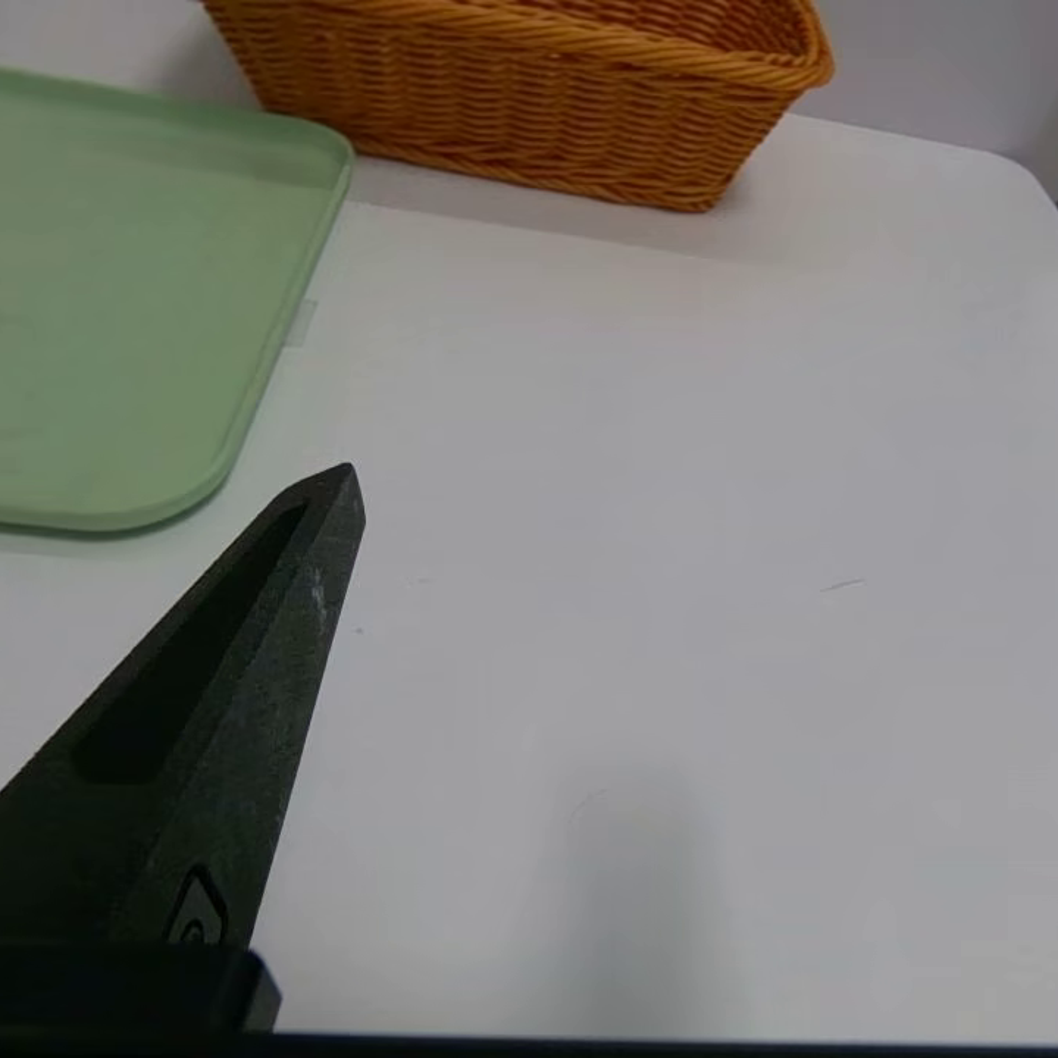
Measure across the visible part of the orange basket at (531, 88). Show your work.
Physical size ≈ 24.3 cm
Edges: (263, 106), (789, 106)
Size in the image = 789 − 263 = 526 px
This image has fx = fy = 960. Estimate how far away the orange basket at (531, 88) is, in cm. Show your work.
Distance from the camera = focal length × physical size / size in the image = 960 × 24.3 / 526 = 44.3 cm
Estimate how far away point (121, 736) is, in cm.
7.8
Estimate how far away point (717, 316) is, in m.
0.417
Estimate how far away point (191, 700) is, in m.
0.083
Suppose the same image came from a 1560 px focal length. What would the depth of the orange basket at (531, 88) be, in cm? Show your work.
Distance from the camera = focal length × physical size / size in the image = 1560 × 24.3 / 526 = 72.1 cm
